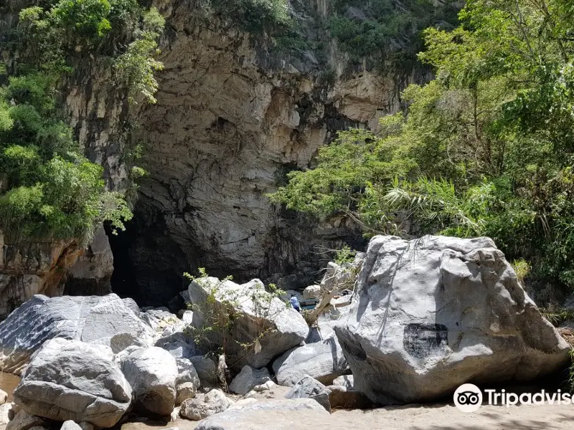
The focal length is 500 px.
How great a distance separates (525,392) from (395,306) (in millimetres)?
1774

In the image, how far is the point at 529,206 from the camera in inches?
335

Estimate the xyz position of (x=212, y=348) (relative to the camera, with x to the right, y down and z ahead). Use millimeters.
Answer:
(-1359, 2450, 9108)

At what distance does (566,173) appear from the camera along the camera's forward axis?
8351 mm

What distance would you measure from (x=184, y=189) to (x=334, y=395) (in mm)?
16917

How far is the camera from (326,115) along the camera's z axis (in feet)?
69.8

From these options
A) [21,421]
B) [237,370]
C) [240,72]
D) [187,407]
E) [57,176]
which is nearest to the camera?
[21,421]

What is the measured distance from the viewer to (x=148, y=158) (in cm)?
2119

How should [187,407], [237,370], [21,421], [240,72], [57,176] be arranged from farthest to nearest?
1. [240,72]
2. [57,176]
3. [237,370]
4. [187,407]
5. [21,421]

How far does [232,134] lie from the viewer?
2134 centimetres

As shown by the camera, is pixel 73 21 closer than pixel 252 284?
No

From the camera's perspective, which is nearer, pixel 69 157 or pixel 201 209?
pixel 69 157

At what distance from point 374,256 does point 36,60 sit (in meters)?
13.0

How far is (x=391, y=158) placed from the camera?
1316 centimetres

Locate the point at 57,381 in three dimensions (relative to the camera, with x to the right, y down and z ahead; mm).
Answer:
(-2664, 1939, 5801)

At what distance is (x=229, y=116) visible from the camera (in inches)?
819

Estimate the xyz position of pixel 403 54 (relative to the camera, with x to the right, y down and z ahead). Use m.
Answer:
(4.85, -6.70, 20.62)

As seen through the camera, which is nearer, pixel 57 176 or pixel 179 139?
pixel 57 176

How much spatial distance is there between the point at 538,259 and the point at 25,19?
15.1m

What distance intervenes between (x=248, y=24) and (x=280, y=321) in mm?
13746

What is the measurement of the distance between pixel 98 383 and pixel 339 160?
9.30m

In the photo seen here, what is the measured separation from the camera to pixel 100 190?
596 inches

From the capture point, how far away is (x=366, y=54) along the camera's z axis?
20780 millimetres
